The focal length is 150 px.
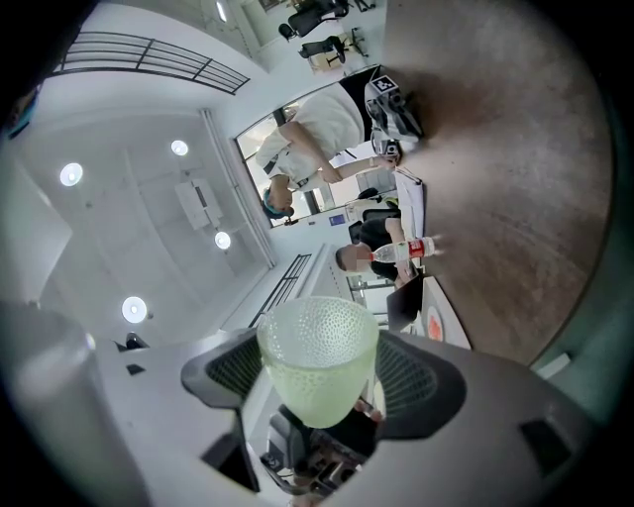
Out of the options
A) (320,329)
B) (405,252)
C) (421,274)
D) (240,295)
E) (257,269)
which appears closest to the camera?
(320,329)

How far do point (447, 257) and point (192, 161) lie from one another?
18.526 ft

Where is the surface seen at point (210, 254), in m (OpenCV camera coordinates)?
(-3.161, -0.050, 3.803)

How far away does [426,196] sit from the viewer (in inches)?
15.00

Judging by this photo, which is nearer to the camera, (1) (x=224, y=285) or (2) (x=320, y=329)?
(2) (x=320, y=329)

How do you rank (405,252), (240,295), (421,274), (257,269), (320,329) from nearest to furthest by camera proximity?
(320,329) < (405,252) < (421,274) < (240,295) < (257,269)

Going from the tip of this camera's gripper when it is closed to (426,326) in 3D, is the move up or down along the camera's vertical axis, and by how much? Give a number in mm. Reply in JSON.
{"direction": "down", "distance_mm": 217}

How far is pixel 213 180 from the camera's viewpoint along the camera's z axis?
3.790 meters

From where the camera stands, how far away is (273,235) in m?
4.909

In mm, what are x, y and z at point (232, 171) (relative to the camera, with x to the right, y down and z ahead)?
(-2715, -2672, 3933)

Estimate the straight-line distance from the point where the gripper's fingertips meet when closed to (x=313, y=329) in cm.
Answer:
1.1

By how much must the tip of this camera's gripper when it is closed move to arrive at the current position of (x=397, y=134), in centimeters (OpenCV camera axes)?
(20.2, -35.6, 17.4)

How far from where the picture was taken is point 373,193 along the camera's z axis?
3.074 meters

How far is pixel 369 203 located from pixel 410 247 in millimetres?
2960

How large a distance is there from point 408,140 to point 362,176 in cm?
362.9

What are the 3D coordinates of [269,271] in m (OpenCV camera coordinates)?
(-1.653, 0.514, 4.900)

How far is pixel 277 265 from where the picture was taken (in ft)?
16.561

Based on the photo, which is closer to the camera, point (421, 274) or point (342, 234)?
point (421, 274)

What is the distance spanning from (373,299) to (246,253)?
16.016 ft

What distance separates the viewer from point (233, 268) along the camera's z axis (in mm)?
4504

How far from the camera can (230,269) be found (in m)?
4.409

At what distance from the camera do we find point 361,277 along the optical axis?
15.768 feet

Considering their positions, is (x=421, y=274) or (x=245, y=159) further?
(x=245, y=159)

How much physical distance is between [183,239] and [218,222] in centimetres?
110.3

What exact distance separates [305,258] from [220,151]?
4304 millimetres

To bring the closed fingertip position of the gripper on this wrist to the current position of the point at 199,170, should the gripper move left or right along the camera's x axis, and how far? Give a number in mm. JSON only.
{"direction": "left", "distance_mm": 3549}

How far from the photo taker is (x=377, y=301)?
5095 mm
